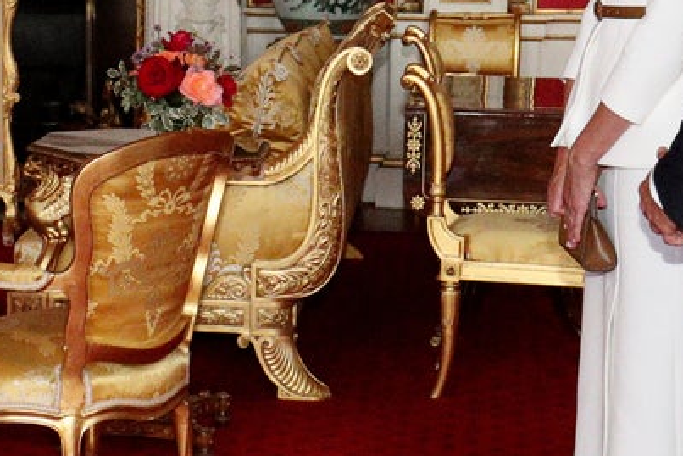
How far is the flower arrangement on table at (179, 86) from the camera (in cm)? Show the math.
Endpoints: (106, 75), (237, 75)
Actual span ≈ 34.7 cm
Apparent span = 237 - 106 = 131 px
Focal length ≈ 1860 px
Depth = focal length × actual span / apparent span = 1860 × 34.7 / 131 = 492.7 cm
